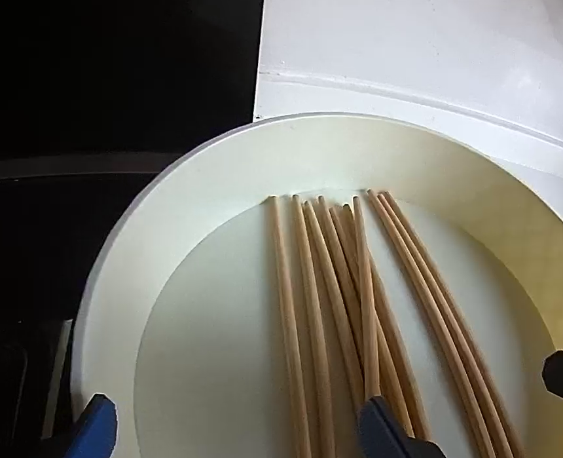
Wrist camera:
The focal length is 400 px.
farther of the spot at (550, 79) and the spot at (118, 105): the spot at (550, 79)
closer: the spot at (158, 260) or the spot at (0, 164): the spot at (158, 260)
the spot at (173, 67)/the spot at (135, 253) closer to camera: the spot at (135, 253)
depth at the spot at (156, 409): 0.164m
